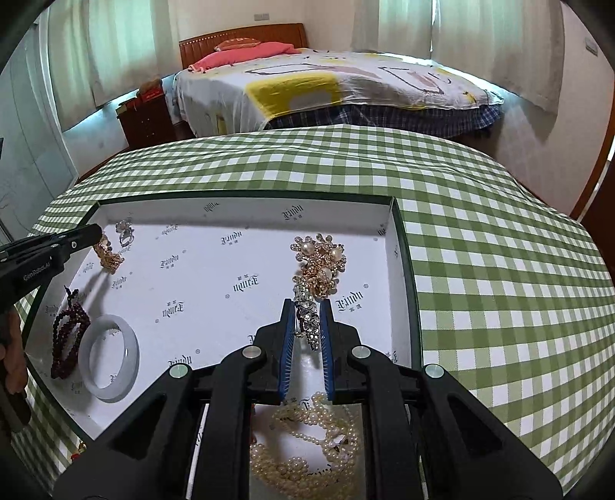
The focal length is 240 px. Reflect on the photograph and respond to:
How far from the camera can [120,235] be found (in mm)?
207

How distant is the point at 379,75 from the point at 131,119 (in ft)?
6.445

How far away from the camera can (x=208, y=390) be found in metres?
0.061

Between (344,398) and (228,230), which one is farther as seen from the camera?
(228,230)

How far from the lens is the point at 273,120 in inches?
16.76

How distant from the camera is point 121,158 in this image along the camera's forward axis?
44.2 centimetres

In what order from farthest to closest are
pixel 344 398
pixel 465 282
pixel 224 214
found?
1. pixel 224 214
2. pixel 465 282
3. pixel 344 398

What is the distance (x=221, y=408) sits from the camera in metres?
0.050

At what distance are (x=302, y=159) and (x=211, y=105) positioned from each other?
1.868 feet

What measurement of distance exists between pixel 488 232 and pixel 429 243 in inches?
3.16

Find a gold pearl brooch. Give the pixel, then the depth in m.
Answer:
[321, 265], 0.162 m

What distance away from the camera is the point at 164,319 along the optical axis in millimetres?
144

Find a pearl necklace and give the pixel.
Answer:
[307,442]

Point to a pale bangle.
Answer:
(109, 357)

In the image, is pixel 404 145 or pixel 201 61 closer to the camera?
pixel 404 145

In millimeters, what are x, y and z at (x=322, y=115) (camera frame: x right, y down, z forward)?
(34, -307, 488)

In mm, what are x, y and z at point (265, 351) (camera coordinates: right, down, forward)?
(-15, 36, 77)

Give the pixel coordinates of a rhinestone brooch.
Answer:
(307, 319)

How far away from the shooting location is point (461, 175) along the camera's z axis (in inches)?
9.47

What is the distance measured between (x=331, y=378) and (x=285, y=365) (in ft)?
0.055

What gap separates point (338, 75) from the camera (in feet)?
1.485
